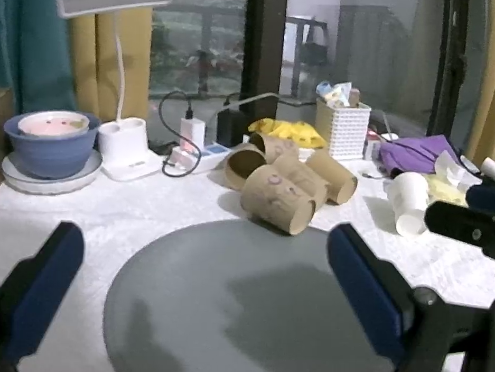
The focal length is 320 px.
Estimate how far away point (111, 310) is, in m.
0.262
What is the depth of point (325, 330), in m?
0.246
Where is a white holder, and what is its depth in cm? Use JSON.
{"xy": [127, 156], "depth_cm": 56.1}
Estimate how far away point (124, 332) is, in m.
0.239
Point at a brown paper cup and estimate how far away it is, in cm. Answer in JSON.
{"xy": [271, 197], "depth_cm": 39.9}
